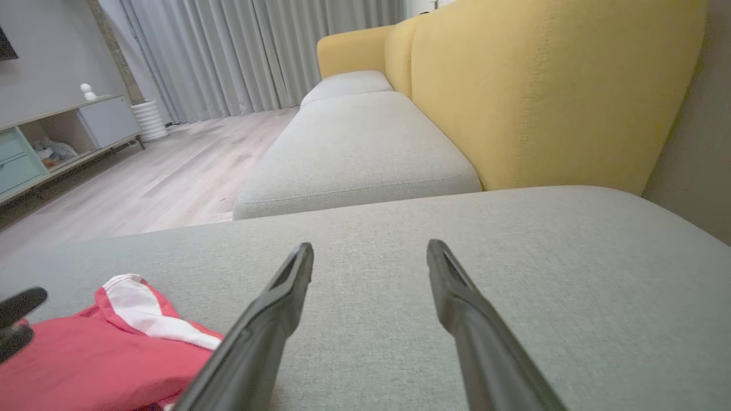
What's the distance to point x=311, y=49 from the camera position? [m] 3.12 metres
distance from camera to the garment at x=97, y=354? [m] 0.20 metres
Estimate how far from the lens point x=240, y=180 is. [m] 1.62 metres
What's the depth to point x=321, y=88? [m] 1.88 metres
